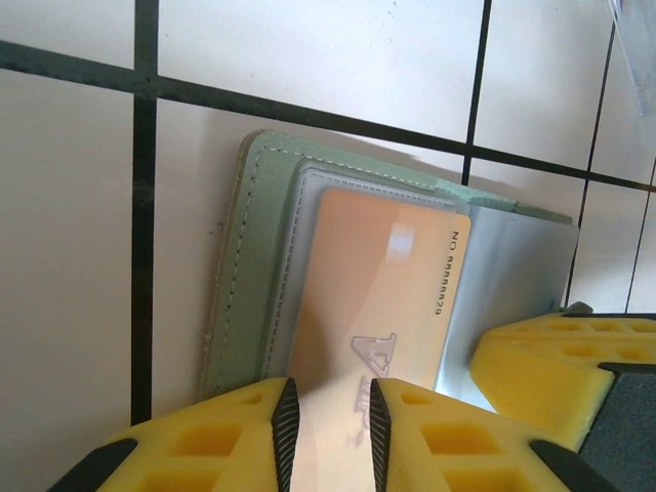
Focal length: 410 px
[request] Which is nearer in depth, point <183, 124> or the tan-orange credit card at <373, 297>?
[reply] Point <183, 124>.
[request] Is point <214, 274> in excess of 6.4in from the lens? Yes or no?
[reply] No.
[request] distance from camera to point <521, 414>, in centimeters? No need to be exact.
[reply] 12cm.
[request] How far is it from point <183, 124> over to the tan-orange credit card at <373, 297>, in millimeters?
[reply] 60mm.
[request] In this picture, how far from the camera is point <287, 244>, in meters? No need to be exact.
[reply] 0.09m.
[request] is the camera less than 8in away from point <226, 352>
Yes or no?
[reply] Yes.
